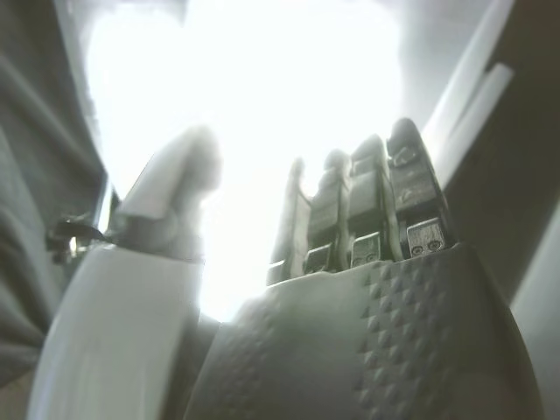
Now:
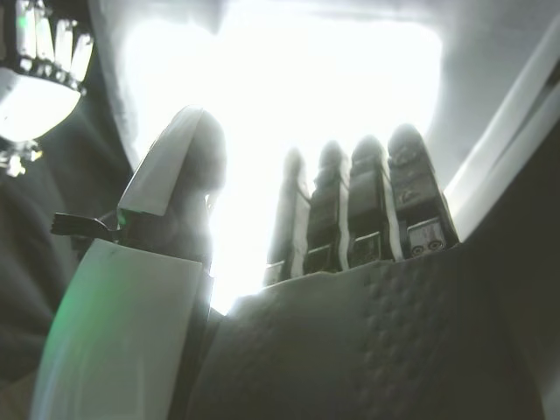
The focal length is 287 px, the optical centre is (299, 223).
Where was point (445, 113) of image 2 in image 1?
[399, 100]
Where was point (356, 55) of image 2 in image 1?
[316, 49]
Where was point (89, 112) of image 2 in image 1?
[59, 114]
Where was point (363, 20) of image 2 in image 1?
[320, 16]
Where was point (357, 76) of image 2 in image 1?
[318, 69]
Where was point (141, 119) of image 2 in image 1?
[112, 118]
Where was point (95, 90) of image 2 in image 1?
[63, 90]
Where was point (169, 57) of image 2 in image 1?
[138, 55]
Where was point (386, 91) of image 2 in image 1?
[345, 82]
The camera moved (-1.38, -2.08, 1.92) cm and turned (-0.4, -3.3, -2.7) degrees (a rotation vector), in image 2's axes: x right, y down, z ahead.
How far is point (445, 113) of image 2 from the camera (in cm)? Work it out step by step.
Same point in image 1: (399, 100)
Lens distortion: small
Corrected for the turn = (399, 100) rotated by (0.4, 3.3, 2.7) degrees = (424, 100)
Shift in x = 424 - 445 = -21 px
Pixels from centre = 424 - 299 = 125 px
Depth = (focal length * move right - pixels from centre * move ahead) / shift = (287 * (-1.38) - 125 * 1.92) / (-21) = (-396.06 - 240) / (-21) = -636.06 / (-21) = 30.3 cm
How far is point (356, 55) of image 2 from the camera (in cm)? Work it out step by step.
Same point in image 1: (316, 49)
Lens distortion: small
Corrected for the turn = (316, 49) rotated by (0.4, 3.3, 2.7) degrees = (341, 47)
Shift in x = 341 - 356 = -15 px
Pixels from centre = 341 - 299 = 42 px
Depth = (focal length * move right - pixels from centre * move ahead) / shift = (287 * (-1.38) - 42 * 1.92) / (-15) = (-396.06 - 80.64) / (-15) = -476.7 / (-15) = 31.8 cm
